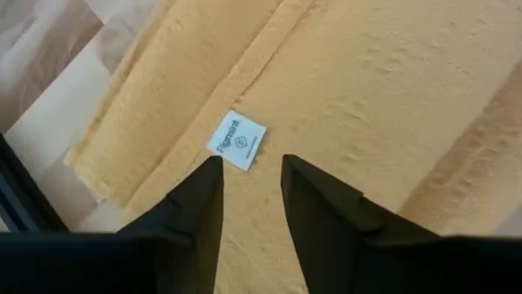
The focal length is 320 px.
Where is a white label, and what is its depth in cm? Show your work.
Pixel: (236, 139)
Endpoints: (226, 160), (248, 118)
Size in pixels = √((248 − 226)² + (160 − 118)²) = 47 px
Actual size ≈ 2.9 cm
Distance from the camera = focal length × actual size ÷ size in pixels = 320 × 2.9 ÷ 47 = 19.7 cm
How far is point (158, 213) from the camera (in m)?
0.067
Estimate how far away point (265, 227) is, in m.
0.190
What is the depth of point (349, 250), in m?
0.060
